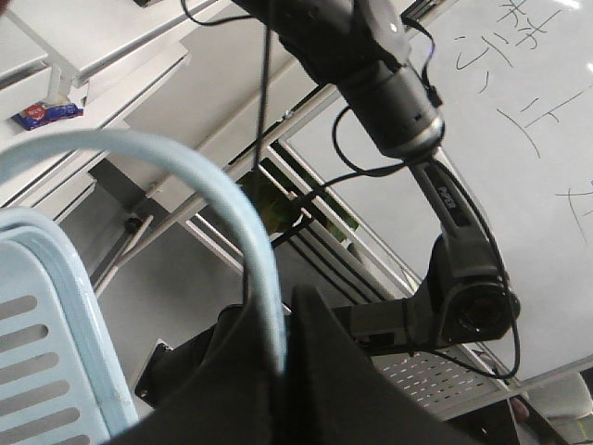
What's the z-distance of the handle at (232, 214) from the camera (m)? Its depth is about 0.087 m.
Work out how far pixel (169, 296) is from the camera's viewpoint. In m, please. Roughly 1.636 m from the viewpoint.
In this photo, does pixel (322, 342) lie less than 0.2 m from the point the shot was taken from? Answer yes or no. yes
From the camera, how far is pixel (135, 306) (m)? About 1.511 m.
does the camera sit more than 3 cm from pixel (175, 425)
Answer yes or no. yes
